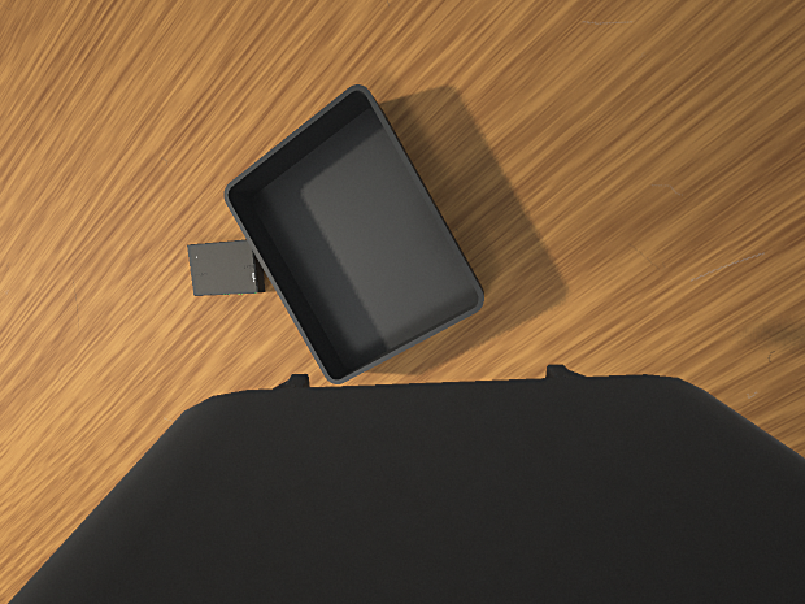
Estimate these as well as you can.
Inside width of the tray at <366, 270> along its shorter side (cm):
10.2
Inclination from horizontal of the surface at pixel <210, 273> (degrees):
0
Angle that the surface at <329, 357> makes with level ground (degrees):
89
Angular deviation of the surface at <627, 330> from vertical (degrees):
90
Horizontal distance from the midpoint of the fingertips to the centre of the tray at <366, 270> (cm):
8.0
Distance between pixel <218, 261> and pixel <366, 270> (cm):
10.5
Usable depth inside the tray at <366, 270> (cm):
2.3
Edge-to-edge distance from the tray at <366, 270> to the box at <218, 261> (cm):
0.7
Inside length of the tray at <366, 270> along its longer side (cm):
13.4
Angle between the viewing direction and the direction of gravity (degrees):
15
